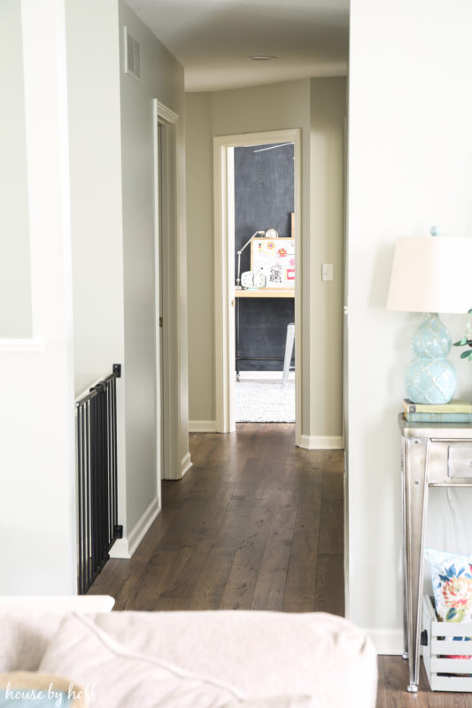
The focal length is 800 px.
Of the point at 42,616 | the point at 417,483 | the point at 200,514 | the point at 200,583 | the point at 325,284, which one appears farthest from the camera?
the point at 325,284

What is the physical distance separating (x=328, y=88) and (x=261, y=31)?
54.9 inches

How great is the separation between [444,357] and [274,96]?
3.73 meters

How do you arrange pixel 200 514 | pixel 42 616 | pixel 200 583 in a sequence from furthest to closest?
pixel 200 514, pixel 200 583, pixel 42 616

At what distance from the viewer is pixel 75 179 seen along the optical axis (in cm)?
362

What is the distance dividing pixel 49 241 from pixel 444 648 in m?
1.82

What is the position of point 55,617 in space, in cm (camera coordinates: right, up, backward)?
(-27, -40, -121)

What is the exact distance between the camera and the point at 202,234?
6230mm

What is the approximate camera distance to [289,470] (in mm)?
5227

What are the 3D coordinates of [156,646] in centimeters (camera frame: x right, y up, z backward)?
(-11, -41, -111)

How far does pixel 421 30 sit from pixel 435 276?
85 cm

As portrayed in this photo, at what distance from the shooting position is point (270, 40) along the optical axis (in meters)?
4.50

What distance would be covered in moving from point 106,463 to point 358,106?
5.98 feet

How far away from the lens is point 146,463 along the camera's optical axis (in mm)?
4133

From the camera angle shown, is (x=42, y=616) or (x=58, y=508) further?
(x=58, y=508)

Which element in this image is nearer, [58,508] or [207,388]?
[58,508]

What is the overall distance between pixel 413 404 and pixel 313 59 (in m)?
3.18

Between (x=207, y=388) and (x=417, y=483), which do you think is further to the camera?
(x=207, y=388)

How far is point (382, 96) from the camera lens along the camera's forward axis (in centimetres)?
265

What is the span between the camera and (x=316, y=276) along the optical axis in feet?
18.8

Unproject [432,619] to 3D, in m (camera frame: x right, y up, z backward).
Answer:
(0.63, -0.85, -2.54)

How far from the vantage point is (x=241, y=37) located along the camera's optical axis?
4.42 meters

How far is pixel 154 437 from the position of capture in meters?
4.32
